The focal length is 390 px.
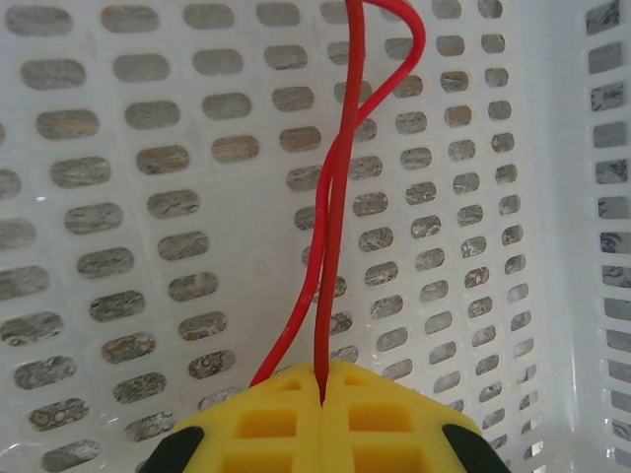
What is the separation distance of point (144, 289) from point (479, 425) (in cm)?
10.8

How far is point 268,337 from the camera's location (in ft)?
0.305

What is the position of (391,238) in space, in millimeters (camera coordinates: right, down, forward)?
(20, 1, 104)

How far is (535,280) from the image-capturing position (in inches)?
4.85

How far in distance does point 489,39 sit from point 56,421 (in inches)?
5.69

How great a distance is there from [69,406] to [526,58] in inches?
5.83

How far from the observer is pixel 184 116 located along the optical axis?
82 mm

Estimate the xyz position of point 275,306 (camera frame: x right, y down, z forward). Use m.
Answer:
(-0.010, 0.017, 0.093)

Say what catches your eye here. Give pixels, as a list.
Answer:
- pinched red cable (330, 227)

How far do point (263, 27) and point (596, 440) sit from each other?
6.36 inches

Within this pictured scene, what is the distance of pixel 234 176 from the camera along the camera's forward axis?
8.7 cm

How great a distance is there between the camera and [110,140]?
0.254ft

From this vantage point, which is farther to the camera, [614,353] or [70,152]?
[614,353]

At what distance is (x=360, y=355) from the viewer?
0.103m

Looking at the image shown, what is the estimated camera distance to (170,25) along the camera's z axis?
80 mm

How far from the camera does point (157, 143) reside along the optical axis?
8.1 centimetres

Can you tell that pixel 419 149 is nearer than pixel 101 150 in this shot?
No
